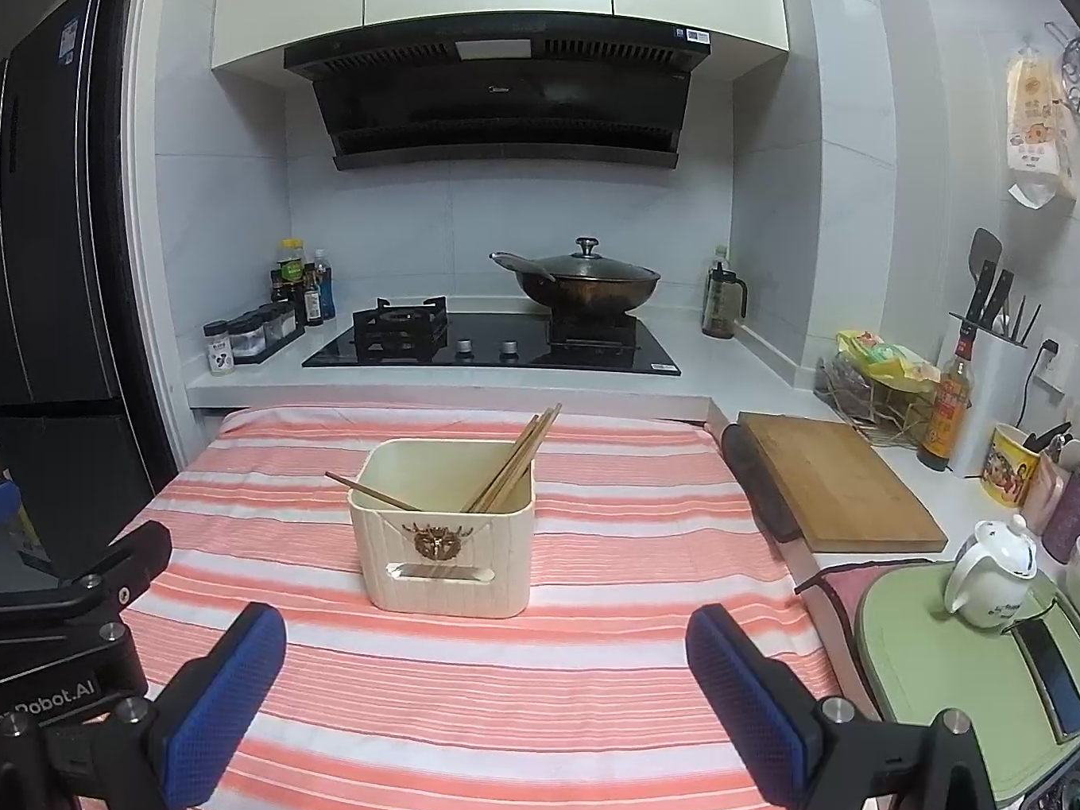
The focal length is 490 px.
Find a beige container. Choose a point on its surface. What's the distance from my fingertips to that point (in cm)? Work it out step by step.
Where the fingertips would meet: pixel (487, 595), depth ≈ 12.9 cm
Beige container: pixel (436, 558), depth ≈ 41.3 cm
Ahead = object depth - fingertip depth = 41.3 - 12.9 = 28.4 cm
Right of the fingertips ≈ -4.1 cm
Down from the fingertips ≈ 4.7 cm
Distance = sqrt(ahead^2 + right^2 + down^2) = sqrt(28.4^2 + (-4.1)^2 + 4.7^2) = 29.1 cm
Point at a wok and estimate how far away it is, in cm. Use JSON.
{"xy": [582, 282], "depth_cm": 87.4}
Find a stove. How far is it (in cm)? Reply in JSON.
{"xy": [388, 335], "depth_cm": 103.9}
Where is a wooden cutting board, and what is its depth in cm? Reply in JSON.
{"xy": [851, 505], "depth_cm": 44.9}
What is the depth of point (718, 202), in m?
1.085
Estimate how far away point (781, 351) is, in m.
0.893
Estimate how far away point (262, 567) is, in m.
0.505
